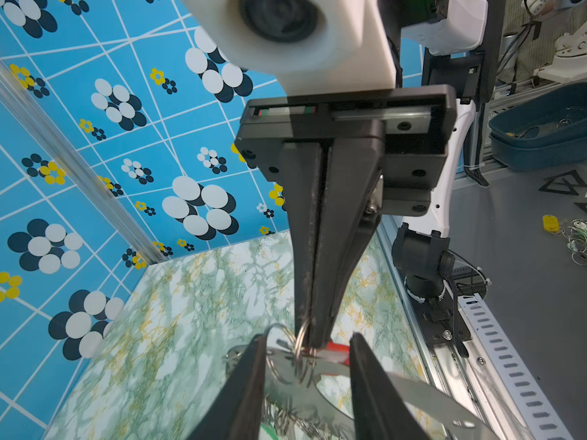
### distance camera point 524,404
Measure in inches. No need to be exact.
From the lens, point 524,404 is about 13 in away.

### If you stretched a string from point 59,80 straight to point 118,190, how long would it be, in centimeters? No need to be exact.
In the real scene, point 59,80 and point 118,190 are separated by 27 cm, point to point.

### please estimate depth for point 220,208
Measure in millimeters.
In camera coordinates, point 220,208 has a depth of 757 mm.

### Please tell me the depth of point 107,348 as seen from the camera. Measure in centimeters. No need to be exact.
The estimated depth of point 107,348 from the camera is 62 cm.

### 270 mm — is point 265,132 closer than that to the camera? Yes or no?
Yes

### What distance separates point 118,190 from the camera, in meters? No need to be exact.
Relative to the camera, point 118,190 sits at a depth of 0.72 m.

